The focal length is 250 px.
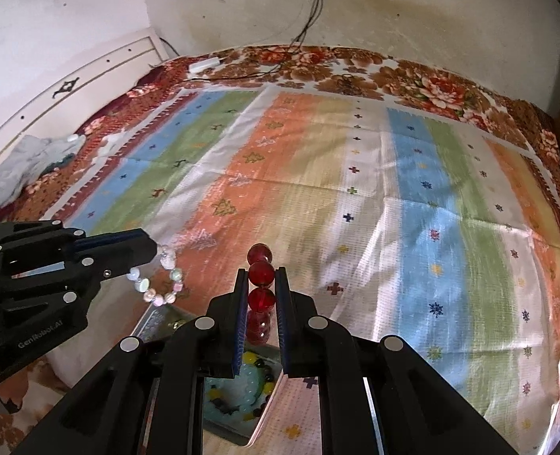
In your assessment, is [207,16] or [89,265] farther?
[207,16]

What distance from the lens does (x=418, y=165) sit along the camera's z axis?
0.421 m

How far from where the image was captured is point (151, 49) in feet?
2.947

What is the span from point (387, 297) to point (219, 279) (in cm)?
20.9

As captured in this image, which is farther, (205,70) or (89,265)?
(205,70)

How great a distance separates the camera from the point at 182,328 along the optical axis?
0.073 metres

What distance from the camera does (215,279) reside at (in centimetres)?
29.7

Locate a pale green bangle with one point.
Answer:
(238, 388)

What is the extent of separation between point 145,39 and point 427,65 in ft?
4.434

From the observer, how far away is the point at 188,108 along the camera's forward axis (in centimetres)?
64.6

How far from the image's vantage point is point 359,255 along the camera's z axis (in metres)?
0.307

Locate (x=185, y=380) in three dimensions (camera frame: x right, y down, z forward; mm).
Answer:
(-25, 42, 53)

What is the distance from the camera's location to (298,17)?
0.727 meters

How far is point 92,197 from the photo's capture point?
1.356ft

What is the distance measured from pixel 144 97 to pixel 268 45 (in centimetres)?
58.3

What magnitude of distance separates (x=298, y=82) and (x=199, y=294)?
0.730 m

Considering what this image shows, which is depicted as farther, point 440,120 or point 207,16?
point 207,16

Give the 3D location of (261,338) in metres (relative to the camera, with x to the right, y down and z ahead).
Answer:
(-0.009, 0.061, 0.125)
